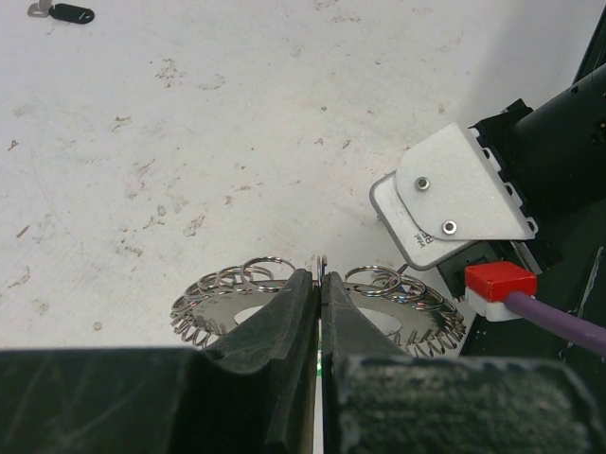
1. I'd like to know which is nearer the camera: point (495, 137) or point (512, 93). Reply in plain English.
Point (495, 137) is closer to the camera.
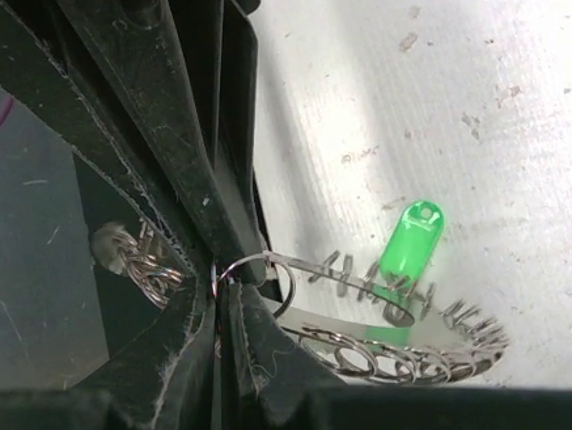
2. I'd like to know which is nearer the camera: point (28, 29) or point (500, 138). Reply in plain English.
Point (28, 29) is closer to the camera.
